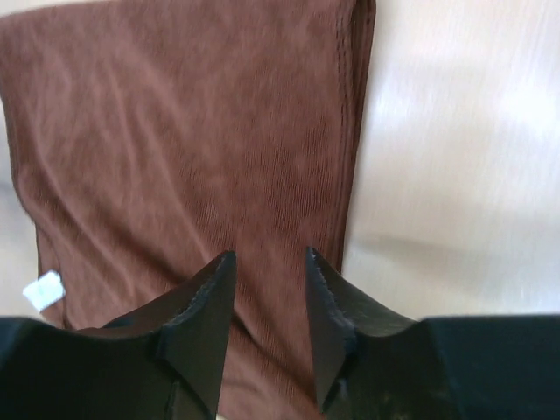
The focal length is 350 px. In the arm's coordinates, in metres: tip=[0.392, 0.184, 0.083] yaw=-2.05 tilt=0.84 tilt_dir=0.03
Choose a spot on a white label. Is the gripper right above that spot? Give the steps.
White label: at (53, 290)
Going straight down, the gripper lands at: (312, 235)
Gap right in the picture ~ -0.275 m
Gap up in the picture ~ -0.084 m
Picture right, in the arm's axes = (cos(yaw), sin(yaw)) = (cos(-2.05), sin(-2.05)) = (-0.461, -0.887)
Picture up, in the arm's axes = (-sin(yaw), cos(yaw)) = (0.887, -0.461)
Move = gap right * picture right + gap up * picture up = -0.275 * (-0.461, -0.887) + (-0.084) * (0.887, -0.461) = (0.052, 0.283) m
Goal = tip + move = (0.392, 0.184) + (0.052, 0.283) = (0.444, 0.467) m
Length of the move = sqrt(0.052**2 + 0.283**2) = 0.288 m
Lined up (within 0.02 m)? 0.288 >= 0.02, so no
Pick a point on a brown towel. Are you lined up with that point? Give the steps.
Brown towel: at (184, 131)
Going straight down, the gripper lands at: (312, 235)
Gap right in the picture ~ -0.087 m
Gap up in the picture ~ 0.059 m
Picture right, in the arm's axes = (cos(yaw), sin(yaw)) = (cos(-2.05), sin(-2.05)) = (-0.461, -0.887)
Picture up, in the arm's axes = (-sin(yaw), cos(yaw)) = (0.887, -0.461)
Move = gap right * picture right + gap up * picture up = -0.087 * (-0.461, -0.887) + 0.059 * (0.887, -0.461) = (0.092, 0.050) m
Goal = tip + move = (0.392, 0.184) + (0.092, 0.050) = (0.484, 0.234) m
Length of the move = sqrt(0.092**2 + 0.050**2) = 0.105 m
Lined up (within 0.02 m)? 0.105 >= 0.02, so no
